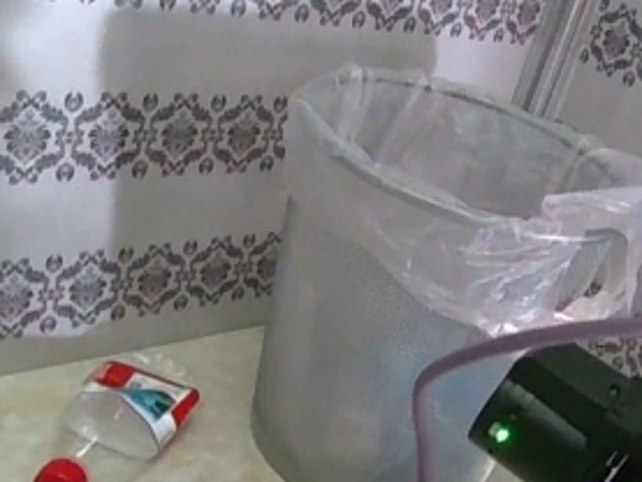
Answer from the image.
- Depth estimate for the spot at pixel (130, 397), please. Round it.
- 0.70 meters
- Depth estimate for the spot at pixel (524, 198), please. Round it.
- 0.76 meters
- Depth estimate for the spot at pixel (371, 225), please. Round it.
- 0.58 meters
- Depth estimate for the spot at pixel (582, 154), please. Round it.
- 0.74 meters
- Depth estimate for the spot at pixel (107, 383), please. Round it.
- 0.72 meters
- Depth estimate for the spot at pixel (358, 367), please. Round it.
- 0.64 meters
